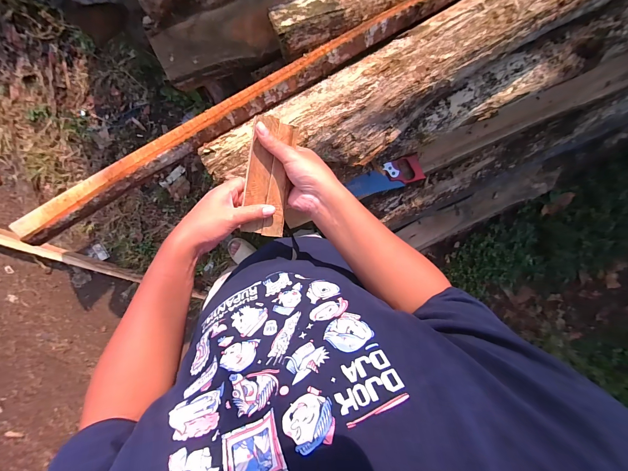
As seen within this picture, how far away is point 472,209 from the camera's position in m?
1.215

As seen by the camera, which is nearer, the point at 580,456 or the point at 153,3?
the point at 580,456

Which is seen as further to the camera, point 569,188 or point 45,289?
point 45,289

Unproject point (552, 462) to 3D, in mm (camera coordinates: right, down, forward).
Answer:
(136, 130, 159)

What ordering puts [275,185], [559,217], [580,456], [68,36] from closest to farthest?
[580,456] < [275,185] < [68,36] < [559,217]

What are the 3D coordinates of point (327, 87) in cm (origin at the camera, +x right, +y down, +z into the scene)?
(3.1, -32.4, 60.9)

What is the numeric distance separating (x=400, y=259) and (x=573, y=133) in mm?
1013

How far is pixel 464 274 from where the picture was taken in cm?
145.7

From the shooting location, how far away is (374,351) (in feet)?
0.764

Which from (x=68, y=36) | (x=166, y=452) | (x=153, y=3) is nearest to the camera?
(x=166, y=452)

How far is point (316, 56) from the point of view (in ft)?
1.923

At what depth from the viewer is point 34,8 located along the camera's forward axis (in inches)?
46.34

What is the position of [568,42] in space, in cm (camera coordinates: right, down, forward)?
(64.1, -48.6, 70.3)

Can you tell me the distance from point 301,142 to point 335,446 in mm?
542

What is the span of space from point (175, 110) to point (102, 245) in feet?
2.611

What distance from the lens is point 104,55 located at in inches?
49.26

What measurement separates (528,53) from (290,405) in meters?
0.943

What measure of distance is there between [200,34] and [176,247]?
60.0 cm

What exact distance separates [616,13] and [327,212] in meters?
0.953

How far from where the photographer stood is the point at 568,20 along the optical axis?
0.658 meters

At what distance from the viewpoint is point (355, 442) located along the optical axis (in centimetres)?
18.2

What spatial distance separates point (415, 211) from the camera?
3.205 ft

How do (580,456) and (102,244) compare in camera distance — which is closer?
(580,456)
